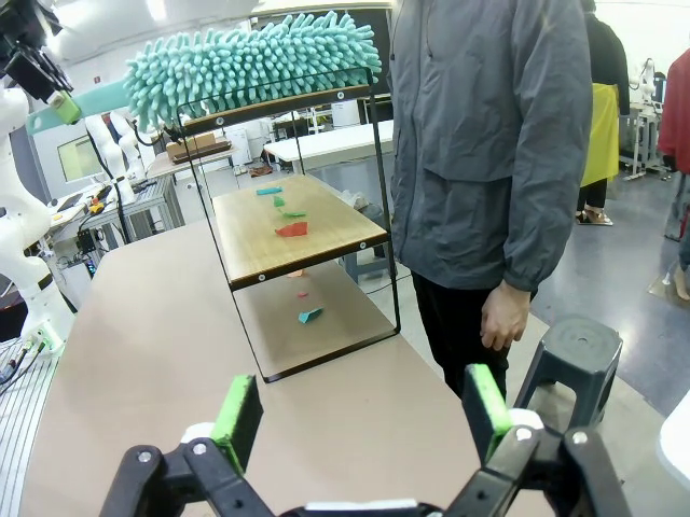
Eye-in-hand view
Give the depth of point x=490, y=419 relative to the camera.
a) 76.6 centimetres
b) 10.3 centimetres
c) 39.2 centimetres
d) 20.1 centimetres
b
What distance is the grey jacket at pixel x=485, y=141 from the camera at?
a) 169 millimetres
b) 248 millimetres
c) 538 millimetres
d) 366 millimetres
c
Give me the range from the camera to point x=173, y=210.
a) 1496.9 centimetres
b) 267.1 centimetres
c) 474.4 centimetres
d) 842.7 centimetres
b
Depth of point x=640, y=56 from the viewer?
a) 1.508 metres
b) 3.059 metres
b
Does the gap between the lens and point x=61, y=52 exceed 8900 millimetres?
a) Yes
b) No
b
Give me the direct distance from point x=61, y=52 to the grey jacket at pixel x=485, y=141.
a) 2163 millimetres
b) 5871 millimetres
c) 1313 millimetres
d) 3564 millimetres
b
